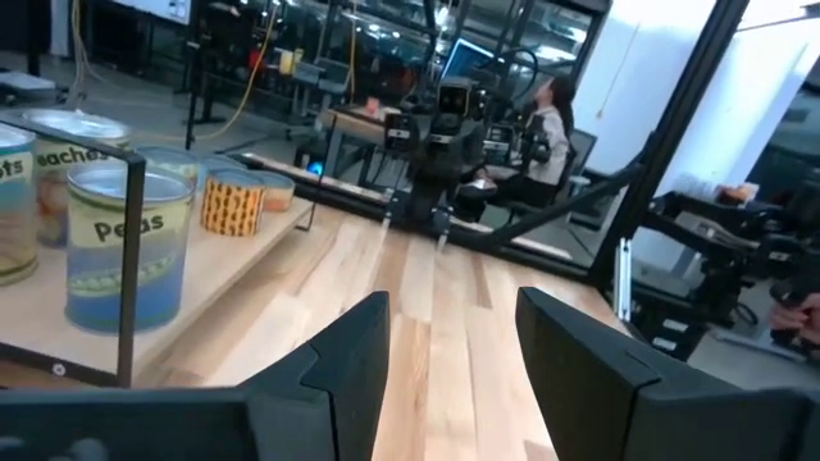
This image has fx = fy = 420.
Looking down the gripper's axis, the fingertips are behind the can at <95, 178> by 15 cm.
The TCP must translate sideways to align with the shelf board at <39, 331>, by 24 cm to the left.
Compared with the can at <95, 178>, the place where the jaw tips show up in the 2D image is lower.
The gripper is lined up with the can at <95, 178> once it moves 21 cm to the left and 0 cm up.
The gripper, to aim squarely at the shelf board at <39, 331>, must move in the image down.
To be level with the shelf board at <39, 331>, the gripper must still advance 12 cm.
